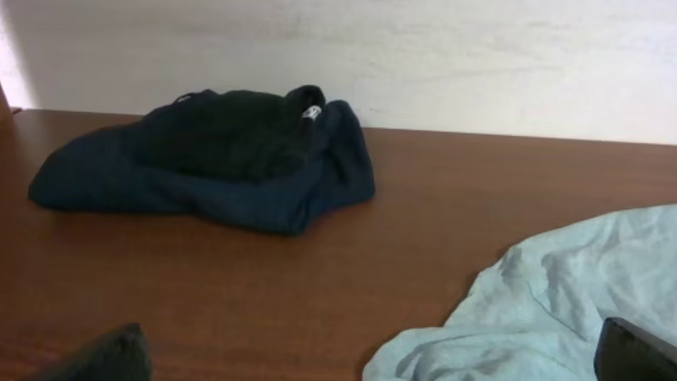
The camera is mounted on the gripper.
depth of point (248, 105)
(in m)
0.532 meters
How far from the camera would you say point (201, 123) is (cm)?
50.1 centimeters
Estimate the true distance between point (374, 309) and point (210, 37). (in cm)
43.5 centimeters
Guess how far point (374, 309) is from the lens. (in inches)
13.2 inches
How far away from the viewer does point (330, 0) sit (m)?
0.555 meters
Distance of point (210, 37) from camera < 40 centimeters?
no
